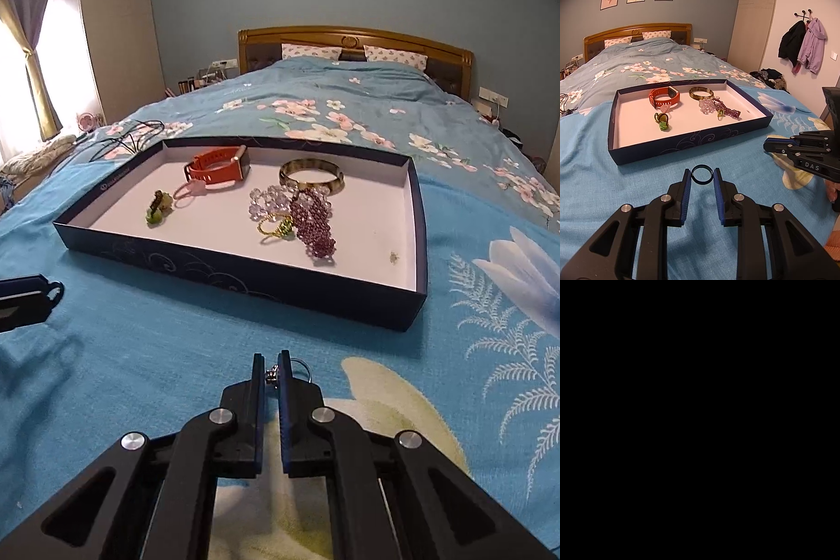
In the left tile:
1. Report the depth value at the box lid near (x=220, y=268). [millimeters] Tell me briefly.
The estimated depth of the box lid near (x=220, y=268) from the camera is 156 mm.
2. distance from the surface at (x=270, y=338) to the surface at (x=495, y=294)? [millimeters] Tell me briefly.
From the surface at (x=270, y=338) to the surface at (x=495, y=294) it is 159 mm.
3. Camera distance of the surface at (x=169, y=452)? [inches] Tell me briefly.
Relative to the camera, the surface at (x=169, y=452) sits at a depth of 2.6 in.
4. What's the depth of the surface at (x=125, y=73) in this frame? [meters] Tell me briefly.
The surface at (x=125, y=73) has a depth from the camera of 1.744 m.
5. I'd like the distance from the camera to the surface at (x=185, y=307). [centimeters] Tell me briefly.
The surface at (x=185, y=307) sits 16.3 cm from the camera.
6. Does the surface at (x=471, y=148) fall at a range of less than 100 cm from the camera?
yes
